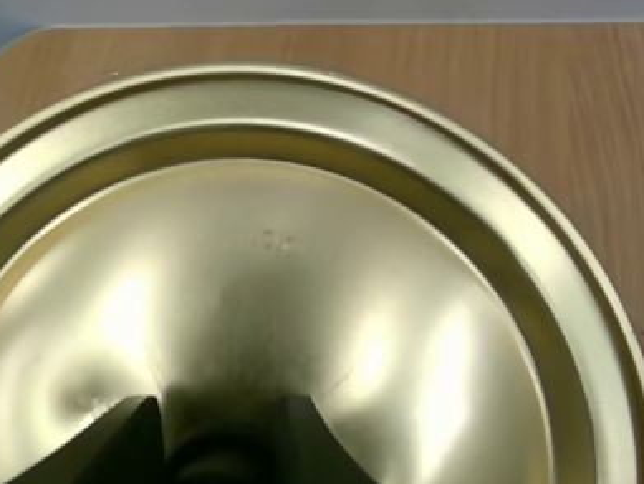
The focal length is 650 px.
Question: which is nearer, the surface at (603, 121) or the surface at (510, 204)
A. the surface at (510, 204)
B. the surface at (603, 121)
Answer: A

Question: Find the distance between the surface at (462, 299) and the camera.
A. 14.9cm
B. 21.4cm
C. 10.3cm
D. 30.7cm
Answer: A

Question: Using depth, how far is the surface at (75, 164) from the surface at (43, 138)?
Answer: 1.0cm

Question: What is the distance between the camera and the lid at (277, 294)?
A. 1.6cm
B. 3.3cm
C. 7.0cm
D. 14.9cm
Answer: D

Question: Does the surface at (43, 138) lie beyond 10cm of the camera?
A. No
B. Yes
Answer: B

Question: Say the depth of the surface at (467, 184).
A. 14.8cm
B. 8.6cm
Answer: A

